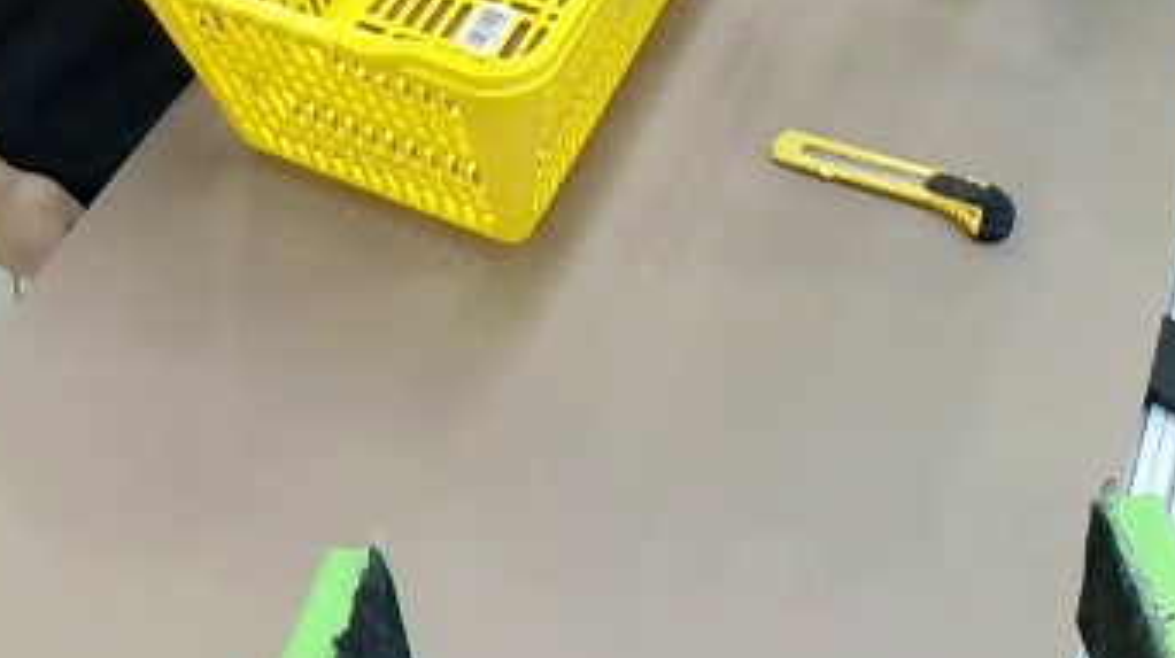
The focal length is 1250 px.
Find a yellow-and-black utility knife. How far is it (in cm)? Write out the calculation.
Position in the image: (969, 204)
Edge pixels: (783, 135), (1012, 223)
Apparent span = √((1012 - 783)² + (223 - 135)²) = 245 px
True span ≈ 14.1 cm
Distance from the camera = focal length × true span / apparent span = 1250 × 14.1 / 245 = 71.9 cm
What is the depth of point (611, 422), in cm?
61.9
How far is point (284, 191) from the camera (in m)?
0.697
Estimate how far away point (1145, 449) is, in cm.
76.4
